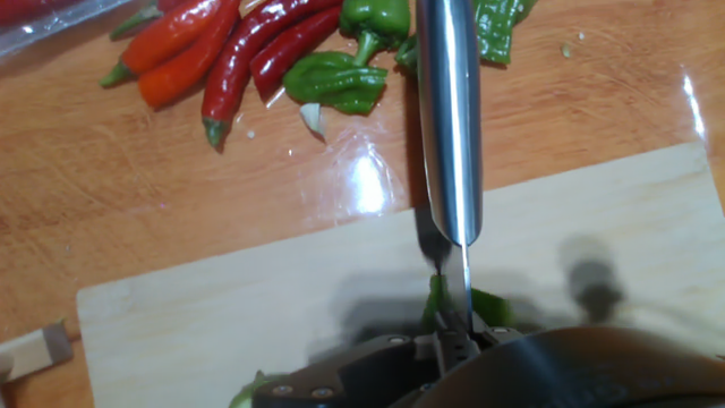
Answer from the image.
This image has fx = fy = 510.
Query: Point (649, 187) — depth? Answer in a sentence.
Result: The depth is 27.0cm.
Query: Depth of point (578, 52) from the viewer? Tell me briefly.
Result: 29.1cm, roughly.
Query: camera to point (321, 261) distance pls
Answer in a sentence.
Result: Its depth is about 26.3cm.
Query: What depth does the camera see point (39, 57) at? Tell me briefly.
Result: 28.7cm.
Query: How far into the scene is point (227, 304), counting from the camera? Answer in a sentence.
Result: I'd estimate 26.0cm.
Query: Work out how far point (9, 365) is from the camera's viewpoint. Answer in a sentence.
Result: It's roughly 25.0cm from the lens.
